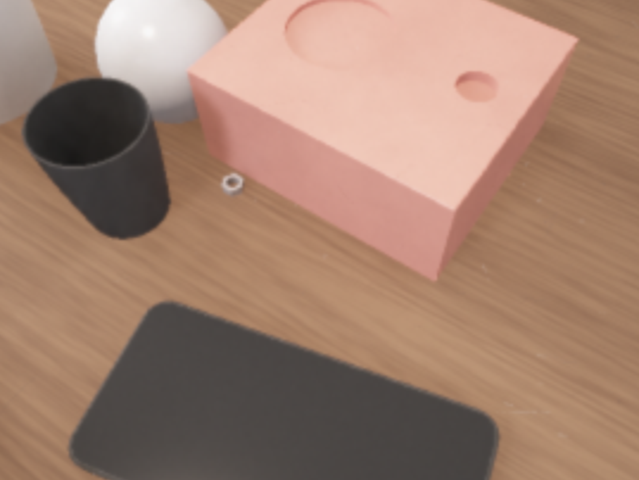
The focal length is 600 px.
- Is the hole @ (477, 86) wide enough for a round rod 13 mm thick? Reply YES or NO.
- YES.
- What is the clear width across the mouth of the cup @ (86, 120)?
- Roughly 49 mm.
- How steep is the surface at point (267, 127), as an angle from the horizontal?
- Roughly 89°.
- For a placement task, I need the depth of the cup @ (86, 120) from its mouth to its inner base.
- Roughly 53 mm.
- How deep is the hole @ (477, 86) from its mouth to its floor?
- Roughly 6 mm.
